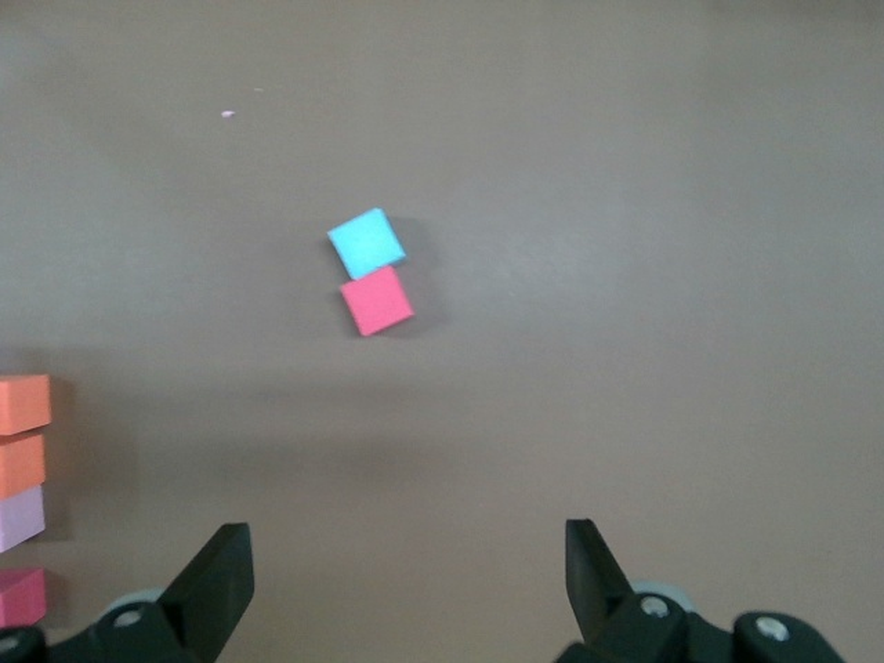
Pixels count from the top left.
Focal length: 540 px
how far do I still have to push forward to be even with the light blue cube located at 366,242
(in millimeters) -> approximately 427 millimetres
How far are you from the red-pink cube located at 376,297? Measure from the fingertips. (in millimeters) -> approximately 430 millimetres
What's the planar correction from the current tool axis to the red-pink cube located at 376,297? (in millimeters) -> left by 60 millimetres, then up by 50 millimetres
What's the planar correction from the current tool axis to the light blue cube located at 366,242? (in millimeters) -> left by 70 millimetres, then up by 109 millimetres
